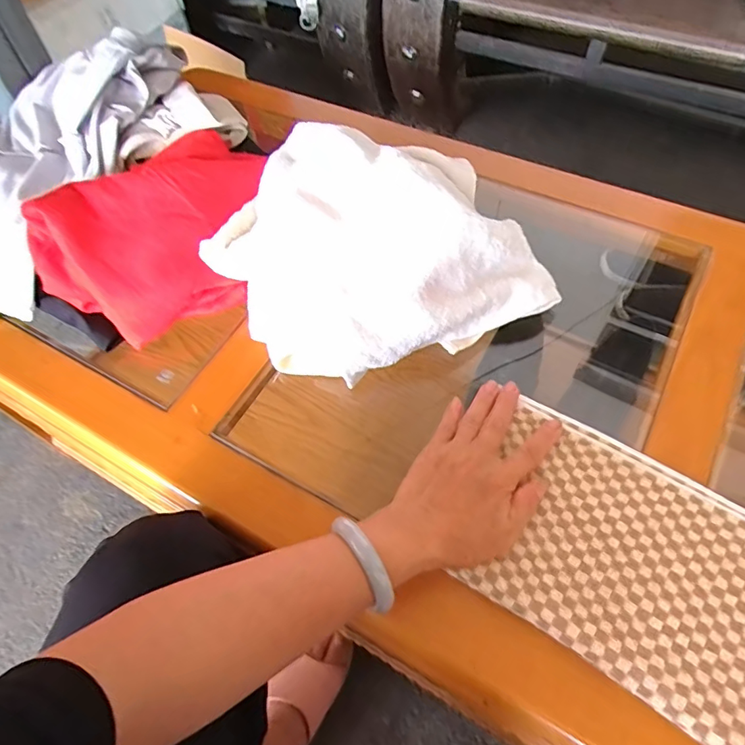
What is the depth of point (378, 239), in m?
0.461
